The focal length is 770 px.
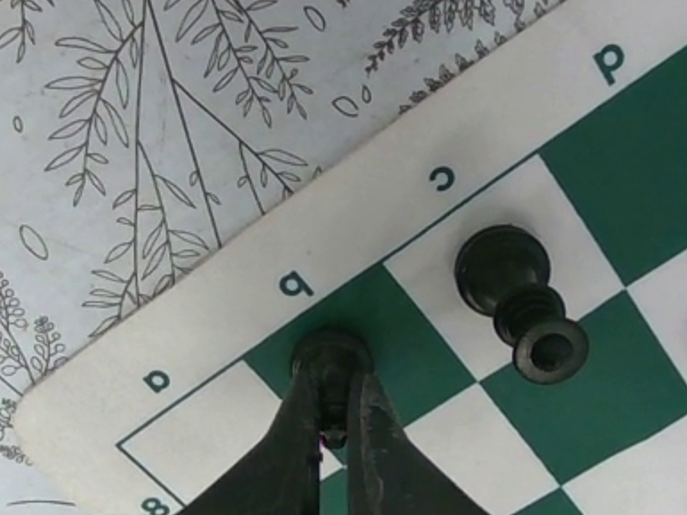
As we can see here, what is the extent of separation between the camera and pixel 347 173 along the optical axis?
150 mm

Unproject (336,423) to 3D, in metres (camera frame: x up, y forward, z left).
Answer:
(-0.024, 0.112, 0.001)

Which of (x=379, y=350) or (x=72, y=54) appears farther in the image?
(x=379, y=350)

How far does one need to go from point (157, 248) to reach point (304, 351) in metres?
0.04

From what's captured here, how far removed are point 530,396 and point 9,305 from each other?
114mm

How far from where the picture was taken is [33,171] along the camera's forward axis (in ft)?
0.49

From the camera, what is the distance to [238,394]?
16.9cm

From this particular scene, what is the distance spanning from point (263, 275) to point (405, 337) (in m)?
0.03

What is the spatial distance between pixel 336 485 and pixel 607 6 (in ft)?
0.33

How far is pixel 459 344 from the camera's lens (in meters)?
0.17

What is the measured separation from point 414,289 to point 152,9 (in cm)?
7.4

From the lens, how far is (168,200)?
0.501 ft

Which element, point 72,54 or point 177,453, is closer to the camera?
point 72,54

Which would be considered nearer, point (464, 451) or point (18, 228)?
point (18, 228)

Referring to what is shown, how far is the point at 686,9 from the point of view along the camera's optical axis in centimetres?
14.0

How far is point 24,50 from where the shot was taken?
5.56 inches

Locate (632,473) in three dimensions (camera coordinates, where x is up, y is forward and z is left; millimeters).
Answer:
(-51, 180, -69)

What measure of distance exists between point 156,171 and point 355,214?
0.04 m

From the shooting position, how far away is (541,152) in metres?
0.15

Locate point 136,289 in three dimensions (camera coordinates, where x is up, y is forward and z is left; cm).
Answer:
(-0.7, 16.0, 4.3)

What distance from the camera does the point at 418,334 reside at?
0.17 metres
